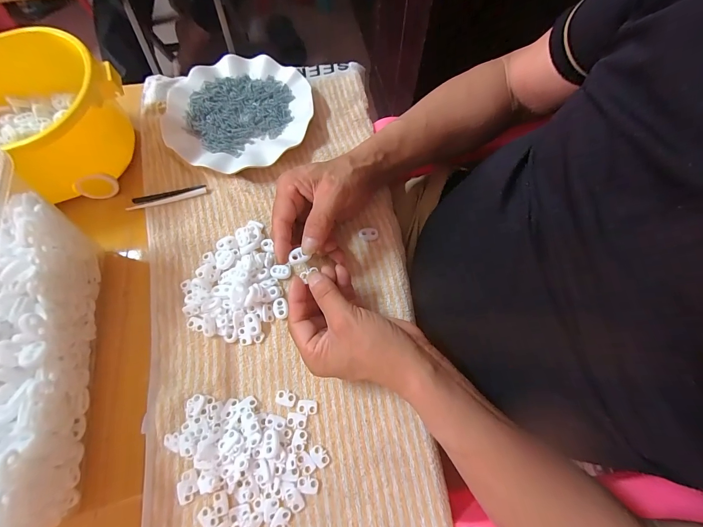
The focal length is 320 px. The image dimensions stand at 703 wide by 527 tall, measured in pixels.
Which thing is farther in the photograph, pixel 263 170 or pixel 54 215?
pixel 263 170

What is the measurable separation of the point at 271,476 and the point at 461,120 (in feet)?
1.349

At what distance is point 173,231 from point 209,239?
0.141 feet

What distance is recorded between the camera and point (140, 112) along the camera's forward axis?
432mm

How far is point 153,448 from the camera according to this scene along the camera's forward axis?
292 mm

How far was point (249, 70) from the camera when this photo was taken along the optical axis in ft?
1.432

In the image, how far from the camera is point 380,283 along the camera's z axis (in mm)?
348

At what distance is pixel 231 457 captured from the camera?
0.279m

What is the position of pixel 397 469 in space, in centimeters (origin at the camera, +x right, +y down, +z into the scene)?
(4.1, 18.4, 28.7)

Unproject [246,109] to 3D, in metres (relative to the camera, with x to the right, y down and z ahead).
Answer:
(-0.138, -0.204, 0.418)

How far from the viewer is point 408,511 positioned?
0.909ft

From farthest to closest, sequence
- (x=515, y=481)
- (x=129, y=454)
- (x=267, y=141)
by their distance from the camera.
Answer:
(x=267, y=141) > (x=129, y=454) > (x=515, y=481)

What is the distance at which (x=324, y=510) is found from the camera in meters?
0.277

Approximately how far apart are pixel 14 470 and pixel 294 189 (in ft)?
0.942

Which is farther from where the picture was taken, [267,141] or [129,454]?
[267,141]

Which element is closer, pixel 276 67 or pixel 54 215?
pixel 54 215

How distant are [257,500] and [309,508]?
46 millimetres

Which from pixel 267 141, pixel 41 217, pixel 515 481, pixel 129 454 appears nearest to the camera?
pixel 515 481

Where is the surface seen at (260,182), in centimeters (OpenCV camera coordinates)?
(-11.3, -10.0, 39.2)

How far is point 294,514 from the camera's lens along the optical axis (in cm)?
27.5

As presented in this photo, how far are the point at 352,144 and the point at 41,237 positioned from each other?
322 millimetres

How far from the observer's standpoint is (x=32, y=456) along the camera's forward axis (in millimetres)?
235

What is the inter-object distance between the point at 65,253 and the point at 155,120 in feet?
0.721
